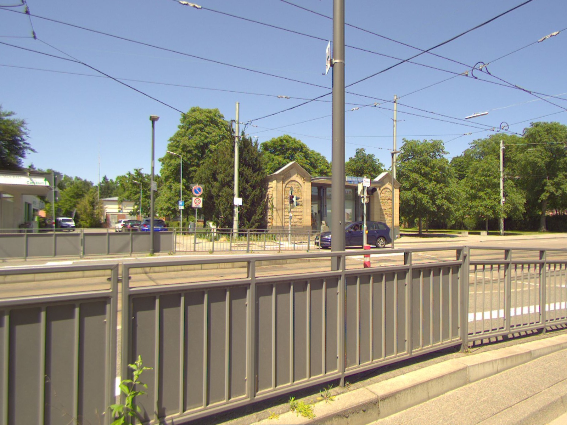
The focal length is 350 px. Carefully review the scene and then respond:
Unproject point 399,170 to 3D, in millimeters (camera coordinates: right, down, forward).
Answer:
(11558, -4003, 34127)

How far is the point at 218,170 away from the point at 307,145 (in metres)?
23.3

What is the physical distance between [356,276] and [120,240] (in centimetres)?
799

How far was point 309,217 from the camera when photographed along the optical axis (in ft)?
97.2

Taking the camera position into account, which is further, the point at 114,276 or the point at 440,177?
the point at 440,177

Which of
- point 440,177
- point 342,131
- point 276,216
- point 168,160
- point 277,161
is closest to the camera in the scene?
point 342,131

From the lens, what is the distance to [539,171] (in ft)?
143

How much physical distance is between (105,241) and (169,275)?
384cm

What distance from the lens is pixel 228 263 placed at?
11021mm

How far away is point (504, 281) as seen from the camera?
8.17m

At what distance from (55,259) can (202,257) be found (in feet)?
13.4

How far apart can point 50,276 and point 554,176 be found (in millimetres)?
51701

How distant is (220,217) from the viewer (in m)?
23.7

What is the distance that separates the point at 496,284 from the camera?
303 inches

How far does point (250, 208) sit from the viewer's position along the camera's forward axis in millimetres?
24217

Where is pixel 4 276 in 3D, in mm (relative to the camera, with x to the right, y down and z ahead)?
(-6439, 1417, 8350)

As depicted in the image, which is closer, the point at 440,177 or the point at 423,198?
the point at 423,198

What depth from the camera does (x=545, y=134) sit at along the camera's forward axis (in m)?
42.5

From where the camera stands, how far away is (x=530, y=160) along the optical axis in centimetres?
4263

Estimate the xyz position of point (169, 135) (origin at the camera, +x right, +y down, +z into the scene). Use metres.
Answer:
(-13.09, -8.55, 40.86)

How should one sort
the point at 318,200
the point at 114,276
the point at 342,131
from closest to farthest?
the point at 342,131, the point at 114,276, the point at 318,200

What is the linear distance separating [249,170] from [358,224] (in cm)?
845

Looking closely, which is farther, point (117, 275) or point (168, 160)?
point (168, 160)
